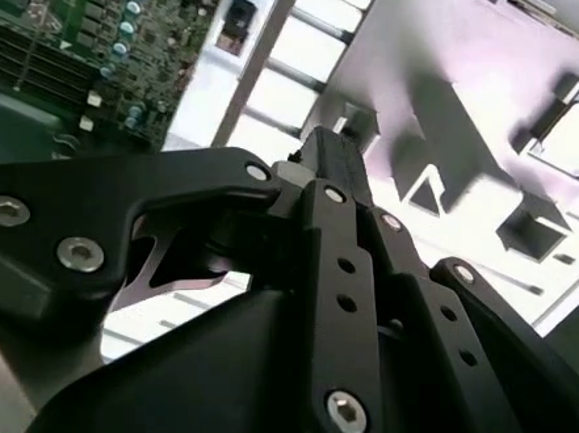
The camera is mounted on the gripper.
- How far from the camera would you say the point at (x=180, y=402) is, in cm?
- 6.6 centimetres.
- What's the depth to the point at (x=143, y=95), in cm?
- 35.6 centimetres.
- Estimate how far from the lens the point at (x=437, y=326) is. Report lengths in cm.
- 9.2 centimetres.
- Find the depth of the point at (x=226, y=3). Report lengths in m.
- 0.177 metres.
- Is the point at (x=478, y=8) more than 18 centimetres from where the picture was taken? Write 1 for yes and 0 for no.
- 1
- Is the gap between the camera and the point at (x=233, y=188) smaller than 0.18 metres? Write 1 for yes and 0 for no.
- 1
